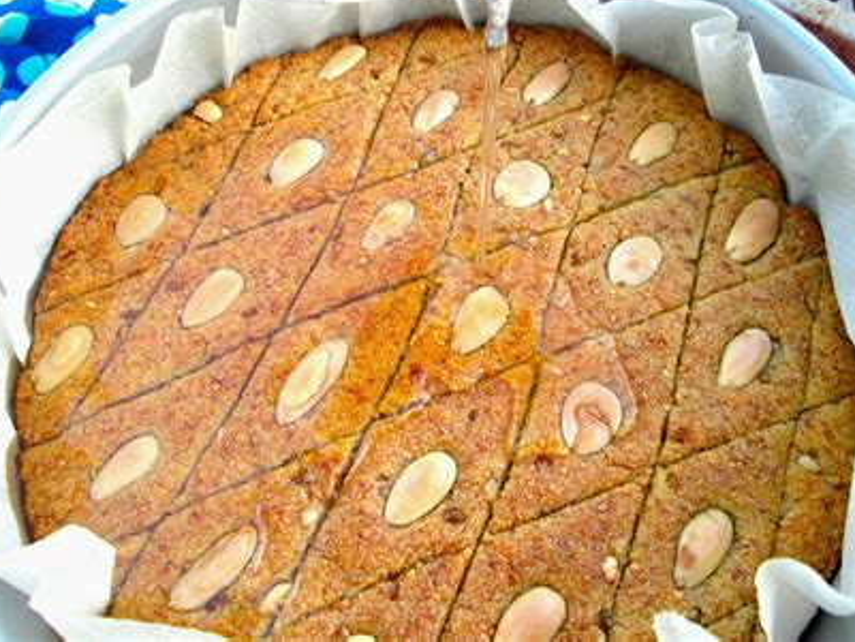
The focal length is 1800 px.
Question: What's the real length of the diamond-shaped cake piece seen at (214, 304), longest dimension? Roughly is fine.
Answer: 9 centimetres

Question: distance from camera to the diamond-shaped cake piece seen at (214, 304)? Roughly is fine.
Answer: 52 centimetres

